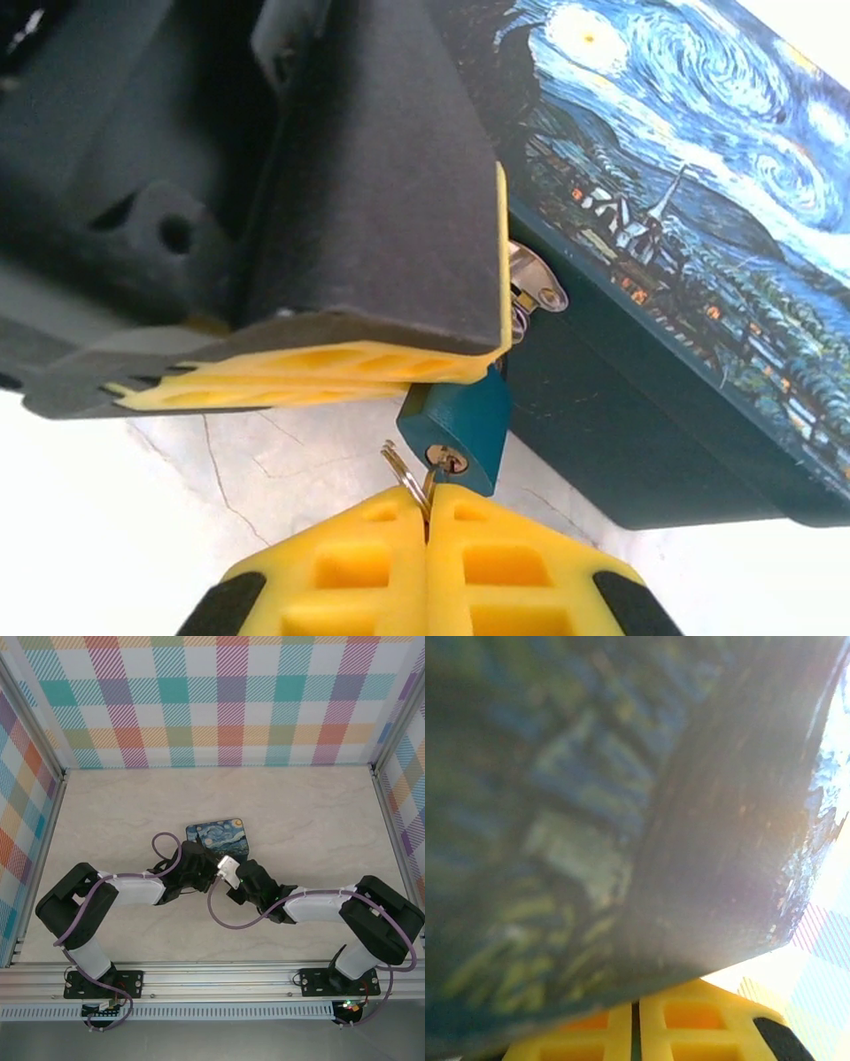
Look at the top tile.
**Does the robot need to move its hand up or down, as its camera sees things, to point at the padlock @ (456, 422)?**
up

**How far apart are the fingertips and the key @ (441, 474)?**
0.9cm

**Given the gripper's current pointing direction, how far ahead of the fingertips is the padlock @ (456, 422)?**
0.9cm

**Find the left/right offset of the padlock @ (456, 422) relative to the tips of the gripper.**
right: 0.5cm

